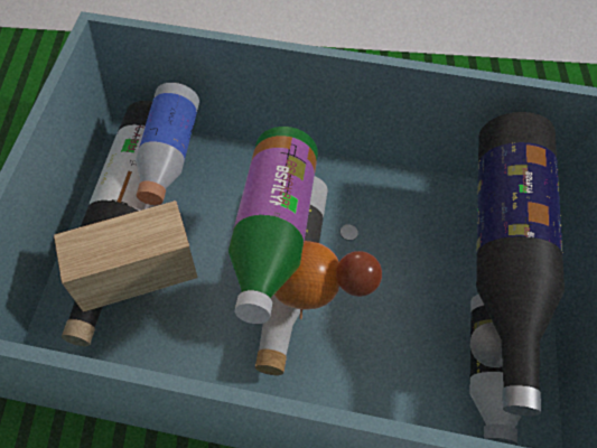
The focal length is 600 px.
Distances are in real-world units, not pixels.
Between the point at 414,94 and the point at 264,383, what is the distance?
0.36 m

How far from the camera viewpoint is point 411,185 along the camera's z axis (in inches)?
31.06

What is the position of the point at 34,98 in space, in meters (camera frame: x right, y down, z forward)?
(-0.371, -0.178, 0.815)

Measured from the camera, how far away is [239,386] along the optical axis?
63.2 cm

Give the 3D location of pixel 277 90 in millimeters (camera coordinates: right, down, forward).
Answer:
(-26, -159, 716)

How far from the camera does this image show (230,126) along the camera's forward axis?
0.78 meters

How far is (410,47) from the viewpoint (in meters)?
1.85

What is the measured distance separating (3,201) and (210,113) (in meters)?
0.30

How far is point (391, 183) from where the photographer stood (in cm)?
78.8

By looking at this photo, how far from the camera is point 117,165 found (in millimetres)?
676

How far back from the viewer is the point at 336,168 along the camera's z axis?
79.3 cm

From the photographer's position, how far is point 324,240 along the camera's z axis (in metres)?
0.73

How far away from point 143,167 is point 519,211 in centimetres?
38.2

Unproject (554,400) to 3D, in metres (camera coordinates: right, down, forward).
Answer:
(0.268, 0.185, 0.659)

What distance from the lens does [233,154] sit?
2.594 feet

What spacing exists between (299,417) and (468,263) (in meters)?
0.36
